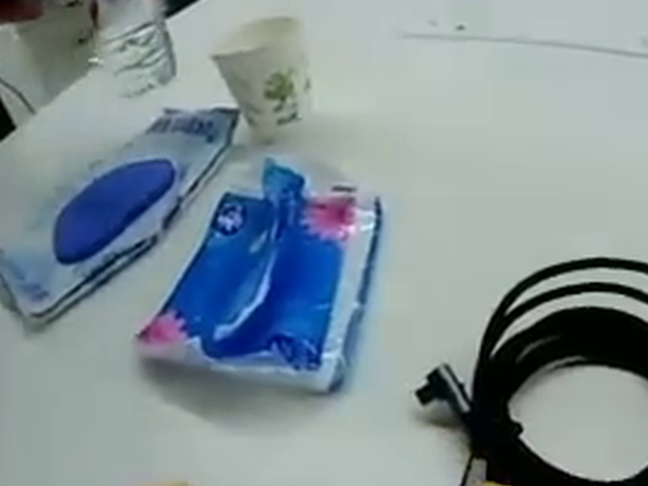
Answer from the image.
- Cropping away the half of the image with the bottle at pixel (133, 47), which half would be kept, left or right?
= right
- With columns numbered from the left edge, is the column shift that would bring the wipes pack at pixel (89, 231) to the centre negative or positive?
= positive
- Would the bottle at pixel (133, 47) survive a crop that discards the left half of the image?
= no
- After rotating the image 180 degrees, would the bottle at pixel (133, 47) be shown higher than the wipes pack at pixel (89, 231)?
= no
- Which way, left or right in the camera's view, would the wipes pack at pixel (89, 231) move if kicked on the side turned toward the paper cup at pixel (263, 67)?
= left
